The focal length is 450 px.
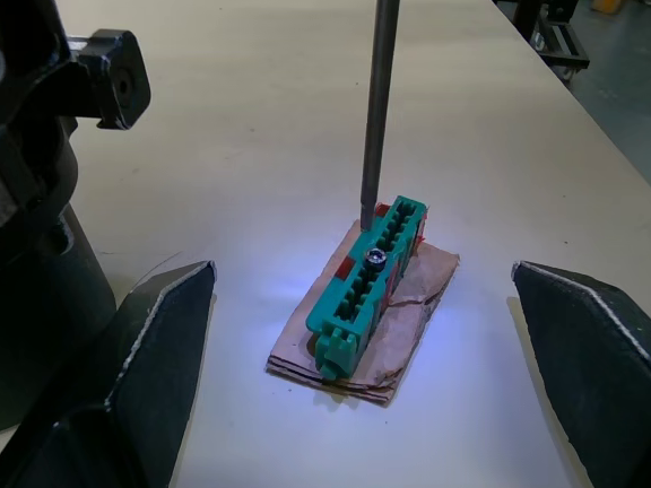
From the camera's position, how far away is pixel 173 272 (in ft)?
0.30

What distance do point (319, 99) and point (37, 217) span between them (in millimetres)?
125

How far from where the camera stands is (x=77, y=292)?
3.30 inches

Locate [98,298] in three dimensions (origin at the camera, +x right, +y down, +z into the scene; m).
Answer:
(-0.047, 0.011, 0.093)

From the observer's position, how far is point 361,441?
81mm

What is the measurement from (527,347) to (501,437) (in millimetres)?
23

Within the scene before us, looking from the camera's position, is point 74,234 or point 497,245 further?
point 497,245

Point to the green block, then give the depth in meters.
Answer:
[365,275], 0.095 meters

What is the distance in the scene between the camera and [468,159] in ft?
0.47

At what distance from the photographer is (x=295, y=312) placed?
3.94 inches

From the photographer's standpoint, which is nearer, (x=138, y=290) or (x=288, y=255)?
(x=138, y=290)

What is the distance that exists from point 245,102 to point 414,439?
0.14 metres

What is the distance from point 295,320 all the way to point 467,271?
46mm

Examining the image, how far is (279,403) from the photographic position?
0.283 feet

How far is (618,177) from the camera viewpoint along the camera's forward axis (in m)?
0.14

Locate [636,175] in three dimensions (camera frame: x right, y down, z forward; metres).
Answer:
(0.101, -0.022, 0.141)

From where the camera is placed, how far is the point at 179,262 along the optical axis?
0.362 feet

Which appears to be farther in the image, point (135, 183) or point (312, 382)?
point (135, 183)
